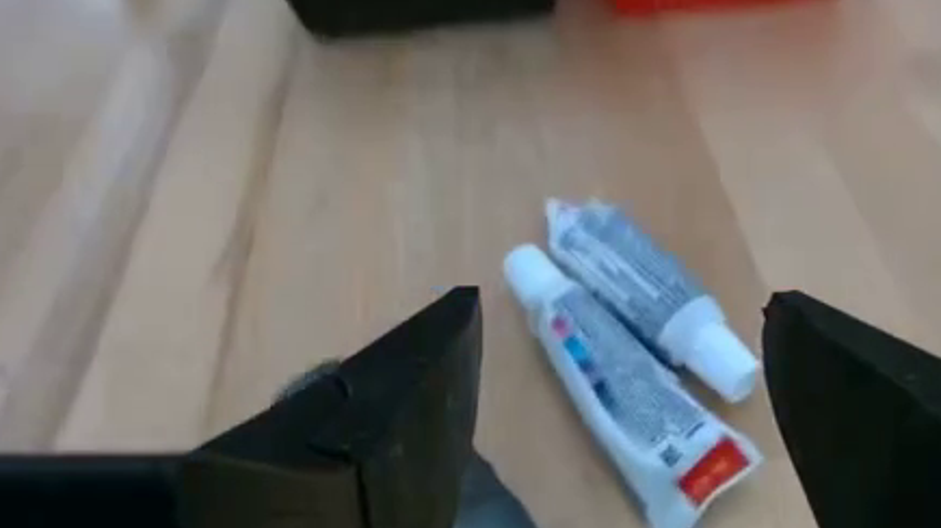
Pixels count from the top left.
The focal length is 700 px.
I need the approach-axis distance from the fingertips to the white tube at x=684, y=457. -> 59 millimeters.
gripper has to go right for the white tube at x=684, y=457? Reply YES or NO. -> YES.
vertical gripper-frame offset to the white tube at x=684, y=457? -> Down: 79 millimeters.
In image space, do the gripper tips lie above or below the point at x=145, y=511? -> Above.
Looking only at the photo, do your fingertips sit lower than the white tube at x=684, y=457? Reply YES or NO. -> NO.
